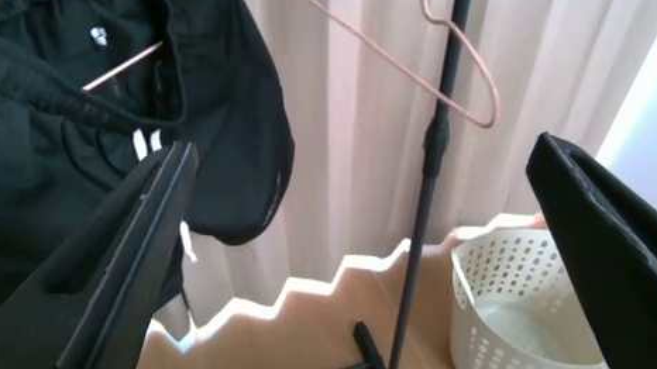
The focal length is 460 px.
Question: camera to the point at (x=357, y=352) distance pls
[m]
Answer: Measured from the camera, the point at (x=357, y=352) is 1.26 meters away.

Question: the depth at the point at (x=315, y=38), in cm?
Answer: The distance between the lens and the point at (x=315, y=38) is 91 centimeters.

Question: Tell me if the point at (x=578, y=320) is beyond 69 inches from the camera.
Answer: No

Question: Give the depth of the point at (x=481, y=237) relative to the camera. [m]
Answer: The camera sees the point at (x=481, y=237) at a depth of 1.16 meters.

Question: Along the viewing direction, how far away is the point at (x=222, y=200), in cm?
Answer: The point at (x=222, y=200) sits 62 centimeters from the camera.

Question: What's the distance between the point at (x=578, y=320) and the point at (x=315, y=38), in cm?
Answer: The point at (x=315, y=38) lies at a distance from the point at (x=578, y=320) of about 98 centimeters.

